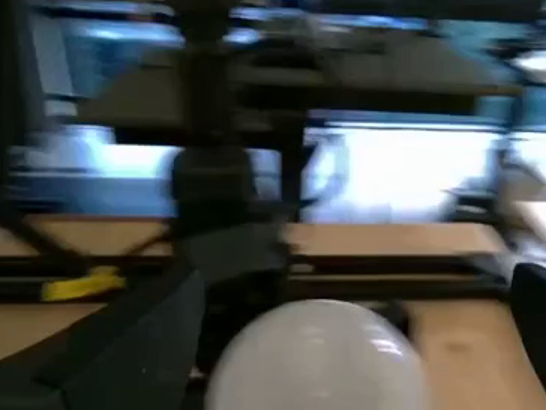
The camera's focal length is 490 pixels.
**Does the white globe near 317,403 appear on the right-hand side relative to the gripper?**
no

